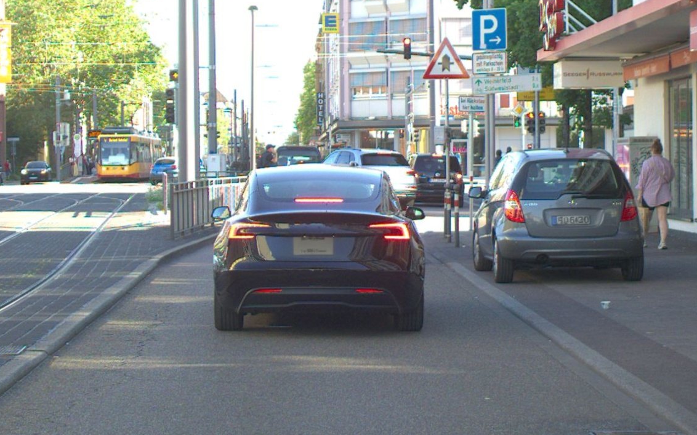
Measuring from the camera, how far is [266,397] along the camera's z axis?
1348 cm

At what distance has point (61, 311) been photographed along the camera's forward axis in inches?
779

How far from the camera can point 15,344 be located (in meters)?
16.4

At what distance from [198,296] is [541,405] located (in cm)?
1026

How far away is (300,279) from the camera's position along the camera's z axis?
17.5m

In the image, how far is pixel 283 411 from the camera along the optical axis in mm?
12701

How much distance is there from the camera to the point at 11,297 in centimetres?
2186

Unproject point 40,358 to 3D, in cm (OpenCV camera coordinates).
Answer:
(-225, 102, 1536)

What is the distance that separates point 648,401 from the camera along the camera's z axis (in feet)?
44.6

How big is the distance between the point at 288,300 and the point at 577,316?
3.85m

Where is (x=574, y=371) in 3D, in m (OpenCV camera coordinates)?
(1.65, 1.12, 15.44)

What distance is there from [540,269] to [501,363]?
9.18 metres

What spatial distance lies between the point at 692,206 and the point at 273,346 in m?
20.9

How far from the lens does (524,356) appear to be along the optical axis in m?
16.5

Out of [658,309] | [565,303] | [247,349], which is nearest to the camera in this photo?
[247,349]

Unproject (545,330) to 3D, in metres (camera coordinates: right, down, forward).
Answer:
(1.79, 1.02, 19.17)

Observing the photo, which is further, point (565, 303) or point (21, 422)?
point (565, 303)

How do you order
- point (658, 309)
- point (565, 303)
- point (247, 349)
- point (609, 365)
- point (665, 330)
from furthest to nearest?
point (565, 303) > point (658, 309) > point (665, 330) > point (247, 349) > point (609, 365)

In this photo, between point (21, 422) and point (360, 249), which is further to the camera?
point (360, 249)

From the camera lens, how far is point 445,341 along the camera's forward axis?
58.4 ft

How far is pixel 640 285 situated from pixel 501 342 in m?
7.32

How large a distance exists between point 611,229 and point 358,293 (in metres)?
7.84

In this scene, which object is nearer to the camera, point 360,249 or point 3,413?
point 3,413
